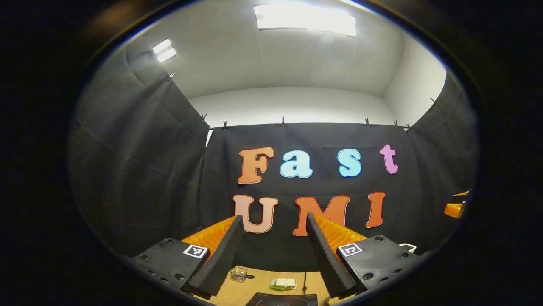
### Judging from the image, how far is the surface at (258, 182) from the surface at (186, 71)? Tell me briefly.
They're about 2.41 m apart.

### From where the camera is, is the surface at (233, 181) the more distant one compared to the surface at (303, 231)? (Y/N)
Y.

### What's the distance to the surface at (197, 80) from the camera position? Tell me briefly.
Estimated at 1.85 m.

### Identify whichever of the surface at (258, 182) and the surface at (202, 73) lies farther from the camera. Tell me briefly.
I think the surface at (202, 73).

